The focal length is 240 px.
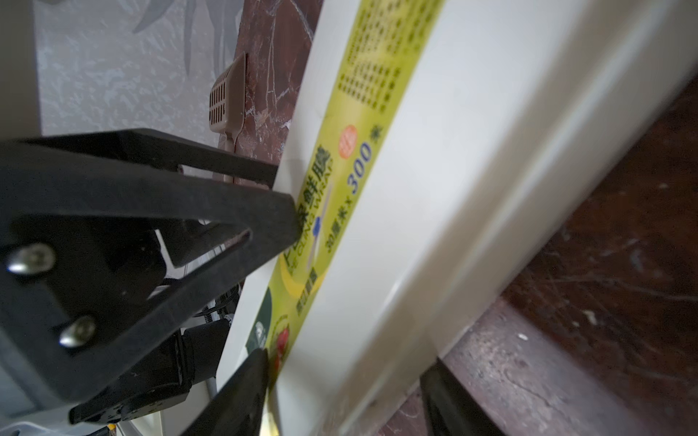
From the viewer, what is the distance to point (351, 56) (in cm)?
6.6

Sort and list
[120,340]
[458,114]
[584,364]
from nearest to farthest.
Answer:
[458,114] < [120,340] < [584,364]

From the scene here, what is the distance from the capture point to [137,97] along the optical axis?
15.10 inches

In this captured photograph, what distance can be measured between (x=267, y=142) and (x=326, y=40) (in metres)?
0.231

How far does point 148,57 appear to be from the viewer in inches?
14.31

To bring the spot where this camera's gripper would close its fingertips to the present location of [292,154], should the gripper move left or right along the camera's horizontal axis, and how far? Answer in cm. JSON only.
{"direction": "left", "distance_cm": 1.8}

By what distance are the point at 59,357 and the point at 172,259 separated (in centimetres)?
7.3

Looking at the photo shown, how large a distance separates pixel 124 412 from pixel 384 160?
327mm

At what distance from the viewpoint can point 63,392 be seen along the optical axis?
65mm

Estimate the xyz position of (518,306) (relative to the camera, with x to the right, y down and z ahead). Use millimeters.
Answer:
(81, 37, 111)

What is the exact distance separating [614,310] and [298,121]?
0.132 meters

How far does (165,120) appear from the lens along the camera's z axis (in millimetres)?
422

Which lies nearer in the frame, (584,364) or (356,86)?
(356,86)

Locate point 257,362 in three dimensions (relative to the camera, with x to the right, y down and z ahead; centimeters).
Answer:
(-2.9, 4.6, 8.5)

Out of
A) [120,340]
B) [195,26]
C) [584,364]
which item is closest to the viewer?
[120,340]

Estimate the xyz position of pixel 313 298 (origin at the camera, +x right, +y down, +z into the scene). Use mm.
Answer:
(-8, 22, 74)

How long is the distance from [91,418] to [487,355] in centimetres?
32.5

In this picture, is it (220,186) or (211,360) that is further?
(211,360)

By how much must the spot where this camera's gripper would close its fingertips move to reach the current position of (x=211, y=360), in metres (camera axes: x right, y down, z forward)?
(-0.163, 0.116, 0.214)

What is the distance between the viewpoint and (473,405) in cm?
6.6

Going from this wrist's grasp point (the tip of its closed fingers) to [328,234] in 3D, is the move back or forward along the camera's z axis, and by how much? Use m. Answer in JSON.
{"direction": "back", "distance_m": 0.026}

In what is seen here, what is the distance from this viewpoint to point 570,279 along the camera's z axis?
99mm

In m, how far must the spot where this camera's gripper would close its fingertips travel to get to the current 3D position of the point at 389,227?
0.065

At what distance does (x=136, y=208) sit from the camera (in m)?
0.062

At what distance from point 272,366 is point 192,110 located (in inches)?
18.74

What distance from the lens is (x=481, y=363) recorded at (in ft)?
0.403

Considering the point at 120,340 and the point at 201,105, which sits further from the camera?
the point at 201,105
